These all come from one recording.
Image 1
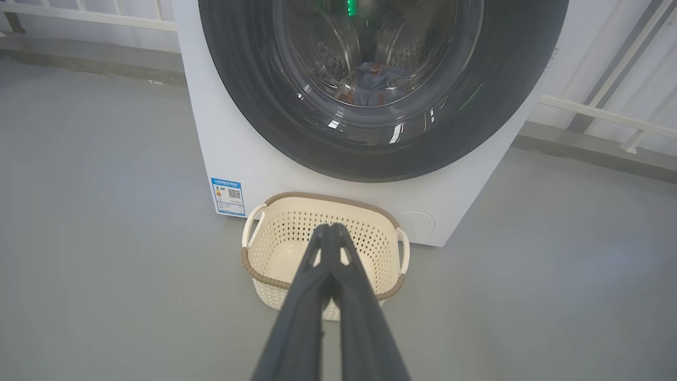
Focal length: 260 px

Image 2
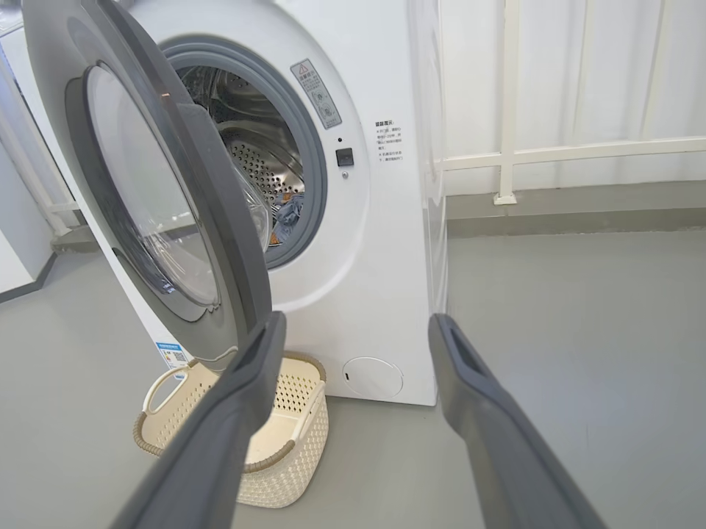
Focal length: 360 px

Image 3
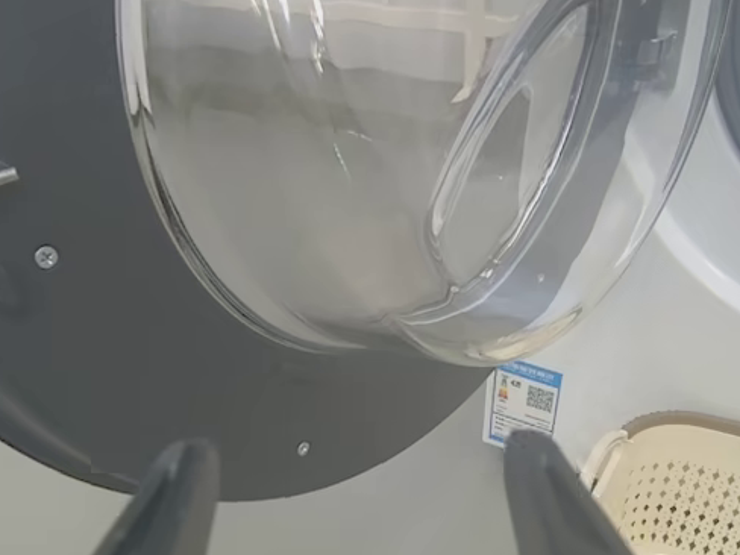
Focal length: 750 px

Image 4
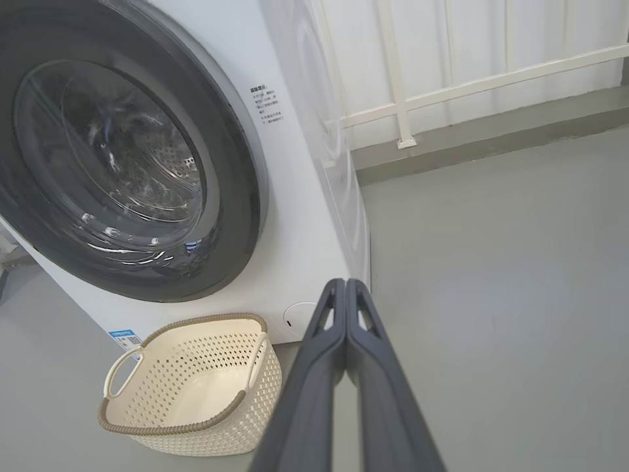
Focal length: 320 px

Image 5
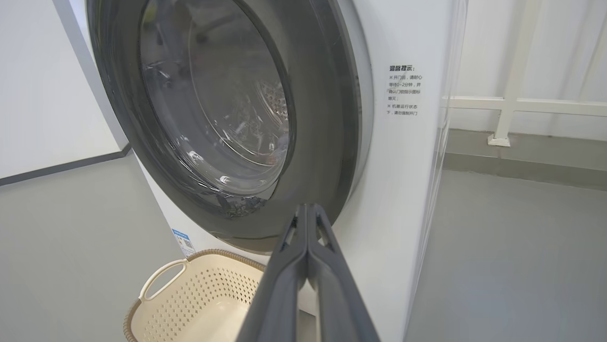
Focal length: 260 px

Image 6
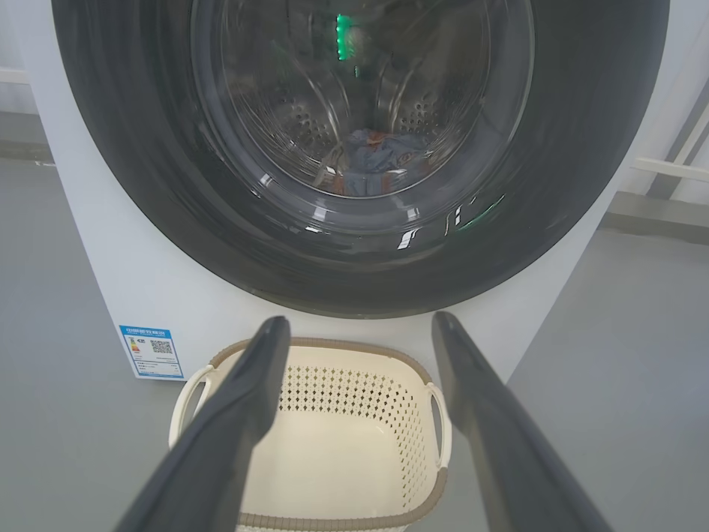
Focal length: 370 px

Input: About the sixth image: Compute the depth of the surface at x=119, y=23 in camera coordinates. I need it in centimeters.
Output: 26.7
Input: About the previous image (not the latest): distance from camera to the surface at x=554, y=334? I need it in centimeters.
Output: 45.8
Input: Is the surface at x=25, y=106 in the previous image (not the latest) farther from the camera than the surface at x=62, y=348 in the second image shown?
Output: Yes
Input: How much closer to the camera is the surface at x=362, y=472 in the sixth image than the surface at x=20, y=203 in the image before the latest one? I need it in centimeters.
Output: 65.3
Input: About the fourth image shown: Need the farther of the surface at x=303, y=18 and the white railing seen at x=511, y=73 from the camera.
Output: white railing seen at x=511, y=73
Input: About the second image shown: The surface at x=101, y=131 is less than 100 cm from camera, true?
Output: Yes
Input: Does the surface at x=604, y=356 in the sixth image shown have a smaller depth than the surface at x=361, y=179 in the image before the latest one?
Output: No
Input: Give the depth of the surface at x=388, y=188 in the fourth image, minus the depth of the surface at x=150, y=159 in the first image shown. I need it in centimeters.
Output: 43.8
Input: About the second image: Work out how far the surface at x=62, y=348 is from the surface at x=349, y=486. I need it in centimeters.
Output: 95.9
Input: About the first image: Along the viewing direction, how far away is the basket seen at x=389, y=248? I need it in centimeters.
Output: 52.2
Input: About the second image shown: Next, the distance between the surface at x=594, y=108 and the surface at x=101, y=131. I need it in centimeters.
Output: 123.7
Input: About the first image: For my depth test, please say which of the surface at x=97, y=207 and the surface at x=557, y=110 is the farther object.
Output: surface at x=557, y=110
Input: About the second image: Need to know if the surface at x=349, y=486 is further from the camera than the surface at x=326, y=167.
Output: Yes
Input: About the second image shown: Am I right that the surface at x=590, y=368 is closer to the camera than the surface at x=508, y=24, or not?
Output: Yes
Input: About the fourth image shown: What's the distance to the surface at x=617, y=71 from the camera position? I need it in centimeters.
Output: 106.1
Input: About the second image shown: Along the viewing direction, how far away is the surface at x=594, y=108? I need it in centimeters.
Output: 106.0
